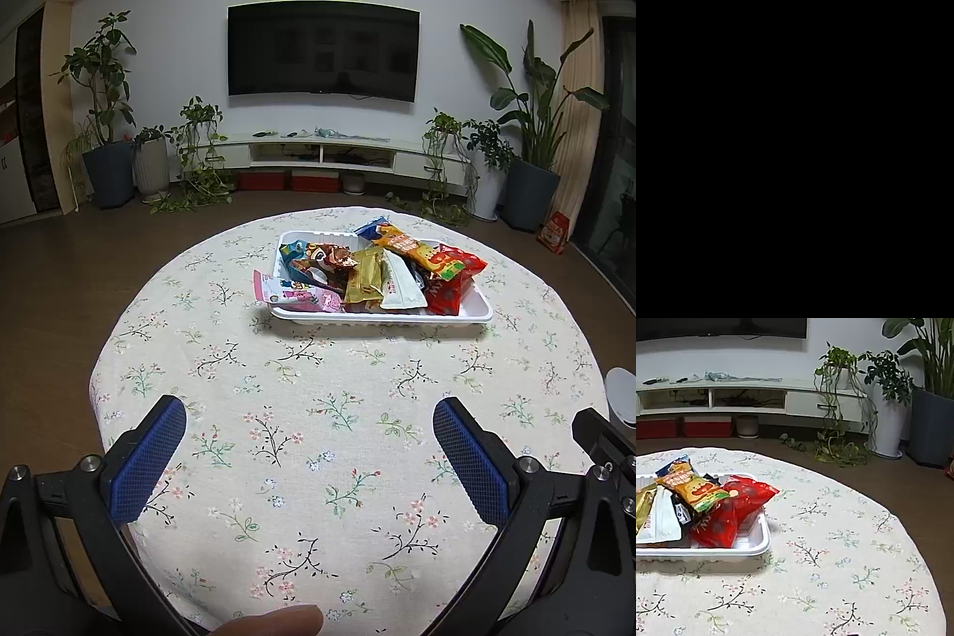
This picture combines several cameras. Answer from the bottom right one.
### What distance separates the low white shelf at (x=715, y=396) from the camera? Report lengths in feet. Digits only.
6.9

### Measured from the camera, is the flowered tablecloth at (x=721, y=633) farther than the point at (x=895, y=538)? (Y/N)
N

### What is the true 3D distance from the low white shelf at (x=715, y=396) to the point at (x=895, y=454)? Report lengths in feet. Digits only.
4.4

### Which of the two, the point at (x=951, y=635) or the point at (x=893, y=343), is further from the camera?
point at (x=893, y=343)

